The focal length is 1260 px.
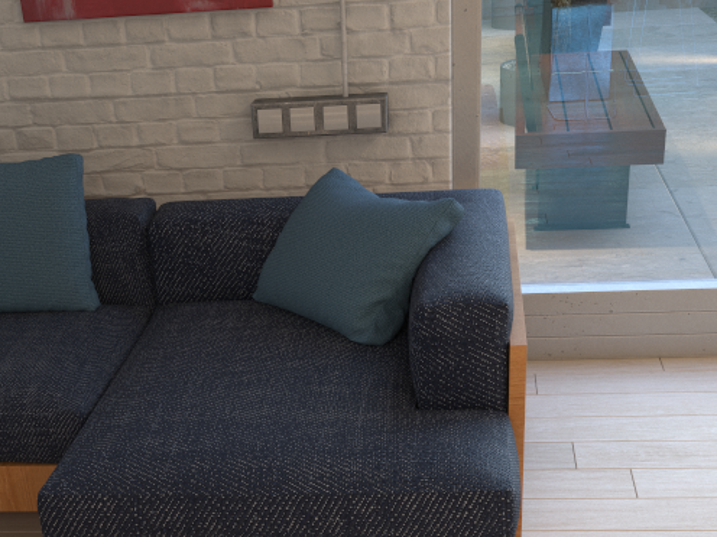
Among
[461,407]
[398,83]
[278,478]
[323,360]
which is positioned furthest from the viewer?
[398,83]

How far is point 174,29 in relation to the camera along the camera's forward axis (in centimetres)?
398

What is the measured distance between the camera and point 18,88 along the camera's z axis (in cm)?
406

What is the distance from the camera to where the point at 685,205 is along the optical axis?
412cm

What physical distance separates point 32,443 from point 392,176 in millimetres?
1524

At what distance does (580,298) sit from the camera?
13.6 ft

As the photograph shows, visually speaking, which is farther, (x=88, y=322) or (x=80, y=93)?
(x=80, y=93)

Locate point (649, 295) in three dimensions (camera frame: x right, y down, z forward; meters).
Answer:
(0.92, 0.09, 4.14)

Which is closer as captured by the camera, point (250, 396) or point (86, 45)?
point (250, 396)

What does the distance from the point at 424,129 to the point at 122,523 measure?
184cm

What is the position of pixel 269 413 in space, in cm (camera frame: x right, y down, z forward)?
(-20, 32, 283)

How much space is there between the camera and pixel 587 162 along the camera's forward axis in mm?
4102

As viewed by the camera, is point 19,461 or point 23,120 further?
point 23,120

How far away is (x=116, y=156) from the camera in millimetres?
4105

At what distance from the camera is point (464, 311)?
2.84 metres

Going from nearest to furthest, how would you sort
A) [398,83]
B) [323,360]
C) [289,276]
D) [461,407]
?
1. [461,407]
2. [323,360]
3. [289,276]
4. [398,83]

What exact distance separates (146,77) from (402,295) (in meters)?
1.25

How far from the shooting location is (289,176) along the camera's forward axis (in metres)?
4.08

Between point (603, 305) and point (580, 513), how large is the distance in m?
1.10

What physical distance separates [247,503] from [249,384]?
495 millimetres

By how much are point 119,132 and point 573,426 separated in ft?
5.44

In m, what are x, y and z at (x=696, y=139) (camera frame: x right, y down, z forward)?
(1.01, -0.37, 4.06)

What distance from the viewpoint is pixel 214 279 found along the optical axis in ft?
12.1
